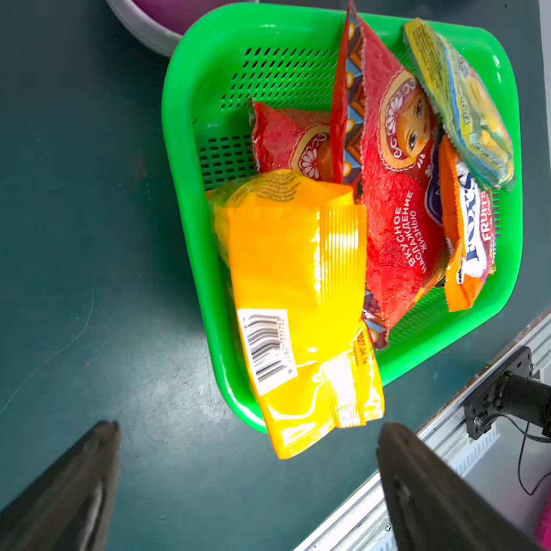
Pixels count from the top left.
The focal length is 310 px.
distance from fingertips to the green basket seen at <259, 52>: 21.5 centimetres
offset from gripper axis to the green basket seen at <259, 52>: 0.6 centimetres to the right and 11.5 centimetres up
